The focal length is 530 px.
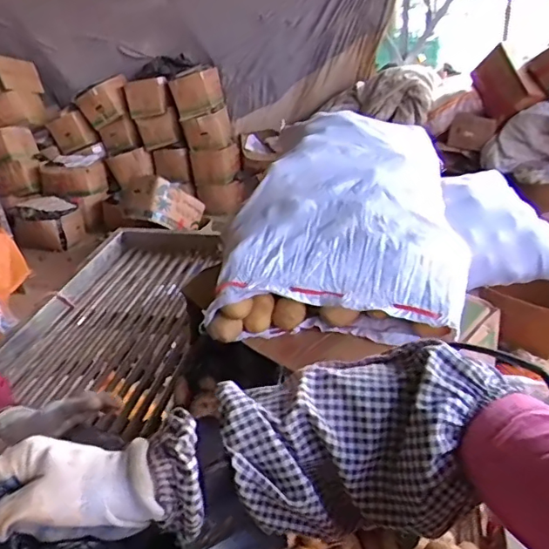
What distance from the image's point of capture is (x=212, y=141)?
8.537ft

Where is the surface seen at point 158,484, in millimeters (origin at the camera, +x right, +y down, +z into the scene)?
(-74, 134, 336)

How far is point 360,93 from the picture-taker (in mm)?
1947

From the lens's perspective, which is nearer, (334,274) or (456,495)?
(456,495)

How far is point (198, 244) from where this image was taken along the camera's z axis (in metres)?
1.337

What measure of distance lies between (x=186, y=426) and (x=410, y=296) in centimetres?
39.8

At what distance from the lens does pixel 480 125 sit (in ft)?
5.060

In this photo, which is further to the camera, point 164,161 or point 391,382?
point 164,161

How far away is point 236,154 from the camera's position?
2.614 m

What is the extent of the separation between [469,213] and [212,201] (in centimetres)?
179.7

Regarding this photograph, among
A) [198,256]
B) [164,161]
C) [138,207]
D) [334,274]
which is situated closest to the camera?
[334,274]

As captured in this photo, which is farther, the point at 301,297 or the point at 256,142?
the point at 256,142

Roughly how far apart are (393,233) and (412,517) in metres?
0.415

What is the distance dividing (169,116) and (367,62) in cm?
110.3

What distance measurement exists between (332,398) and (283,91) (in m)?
2.238

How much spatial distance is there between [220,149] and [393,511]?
7.934 feet

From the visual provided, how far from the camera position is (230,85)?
99.46 inches

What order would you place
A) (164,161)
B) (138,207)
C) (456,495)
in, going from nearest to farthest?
(456,495)
(138,207)
(164,161)

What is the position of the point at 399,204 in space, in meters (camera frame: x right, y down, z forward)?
(0.172, -0.096, 0.724)

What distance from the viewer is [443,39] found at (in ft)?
6.126

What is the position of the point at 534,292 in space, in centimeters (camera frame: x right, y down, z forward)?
(75.6, 5.2, 153.0)

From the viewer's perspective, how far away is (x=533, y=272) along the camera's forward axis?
954mm

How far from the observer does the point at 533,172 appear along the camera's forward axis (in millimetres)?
1601
